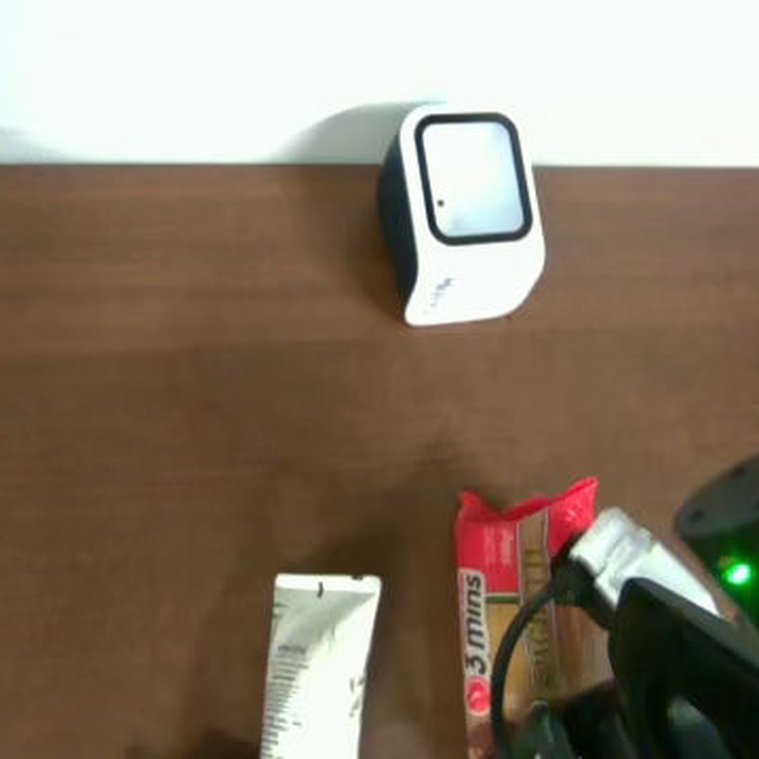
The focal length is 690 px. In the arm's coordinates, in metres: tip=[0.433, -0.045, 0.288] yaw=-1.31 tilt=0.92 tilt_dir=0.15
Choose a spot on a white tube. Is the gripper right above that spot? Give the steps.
White tube: pixel (323, 601)
Going straight down, the gripper lands at: (197, 689)
Error right in the picture: about 0.059 m
Error up in the picture: about 0.040 m
Picture right, in the arm's axes = (cos(yaw), sin(yaw)) = (cos(-1.31), sin(-1.31)) = (0.258, -0.966)
Picture up, in the arm's axes = (-sin(yaw), cos(yaw)) = (0.966, 0.258)
Move = error right * picture right + error up * picture up = 0.059 * (0.258, -0.966) + 0.040 * (0.966, 0.258) = (0.054, -0.047) m
New position = tip + move = (0.433, -0.045) + (0.054, -0.047) = (0.487, -0.092) m
Distance to move = sqrt(0.054^2 + (-0.047)^2) = 0.072 m
Lined up (within 0.02 m)? 0.072 >= 0.02, so no
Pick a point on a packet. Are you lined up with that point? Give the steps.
Packet: pixel (511, 540)
Going straight down, the gripper lands at: (197, 689)
Error right in the picture: about 0.158 m
Error up in the picture: about 0.073 m
Picture right, in the arm's axes = (cos(yaw), sin(yaw)) = (cos(-1.31), sin(-1.31)) = (0.258, -0.966)
Picture up, in the arm's axes = (-sin(yaw), cos(yaw)) = (0.966, 0.258)
Move = error right * picture right + error up * picture up = 0.158 * (0.258, -0.966) + 0.073 * (0.966, 0.258) = (0.111, -0.134) m
New position = tip + move = (0.433, -0.045) + (0.111, -0.134) = (0.544, -0.179) m
Distance to move = sqrt(0.111^2 + (-0.134)^2) = 0.174 m
Lined up (within 0.02 m)? 0.174 >= 0.02, so no
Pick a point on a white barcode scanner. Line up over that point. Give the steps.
White barcode scanner: pixel (458, 209)
Going straight down, the gripper lands at: (197, 689)
Error right in the picture: about 0.147 m
Error up in the picture: about 0.284 m
Picture right, in the arm's axes = (cos(yaw), sin(yaw)) = (cos(-1.31), sin(-1.31)) = (0.258, -0.966)
Picture up, in the arm's axes = (-sin(yaw), cos(yaw)) = (0.966, 0.258)
Move = error right * picture right + error up * picture up = 0.147 * (0.258, -0.966) + 0.284 * (0.966, 0.258) = (0.312, -0.069) m
New position = tip + move = (0.433, -0.045) + (0.312, -0.069) = (0.745, -0.114) m
Distance to move = sqrt(0.312^2 + (-0.069)^2) = 0.320 m
Lined up already (within 0.02 m)? 0.320 >= 0.02, so no
